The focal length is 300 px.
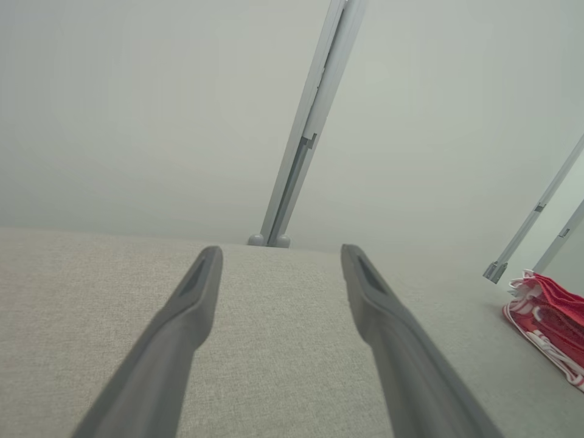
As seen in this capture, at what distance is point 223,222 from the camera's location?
67.9cm

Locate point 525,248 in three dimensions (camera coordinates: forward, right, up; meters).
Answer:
(1.160, 0.912, -0.115)

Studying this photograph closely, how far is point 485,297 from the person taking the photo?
1.621 ft

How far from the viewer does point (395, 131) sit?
2.449 ft

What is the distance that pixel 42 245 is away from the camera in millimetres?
283

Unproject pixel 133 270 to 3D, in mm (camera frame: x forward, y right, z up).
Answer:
(285, -153, -50)

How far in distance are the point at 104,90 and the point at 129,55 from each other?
0.070 metres

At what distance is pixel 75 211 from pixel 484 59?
0.974 meters

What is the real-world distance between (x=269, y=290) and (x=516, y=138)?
985mm

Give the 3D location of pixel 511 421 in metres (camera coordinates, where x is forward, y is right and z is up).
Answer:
(0.252, 0.195, -0.179)

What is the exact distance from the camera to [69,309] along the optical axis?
0.219 metres

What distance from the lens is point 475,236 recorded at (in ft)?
3.540

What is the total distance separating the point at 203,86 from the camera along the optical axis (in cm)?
54.3

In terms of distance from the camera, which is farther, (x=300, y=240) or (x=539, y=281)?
(x=300, y=240)

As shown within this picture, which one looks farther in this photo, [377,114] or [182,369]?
[377,114]

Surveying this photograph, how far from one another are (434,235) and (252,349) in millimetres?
908

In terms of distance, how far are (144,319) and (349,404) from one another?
0.171 meters

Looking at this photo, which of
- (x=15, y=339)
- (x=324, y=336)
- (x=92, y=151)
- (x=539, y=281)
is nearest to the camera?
(x=15, y=339)

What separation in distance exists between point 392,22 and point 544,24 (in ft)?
1.520

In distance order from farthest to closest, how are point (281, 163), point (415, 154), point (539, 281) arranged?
point (415, 154) → point (281, 163) → point (539, 281)

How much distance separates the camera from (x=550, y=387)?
12.41 inches

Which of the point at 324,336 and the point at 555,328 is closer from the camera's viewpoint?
the point at 324,336

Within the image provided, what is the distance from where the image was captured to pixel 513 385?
0.298 m
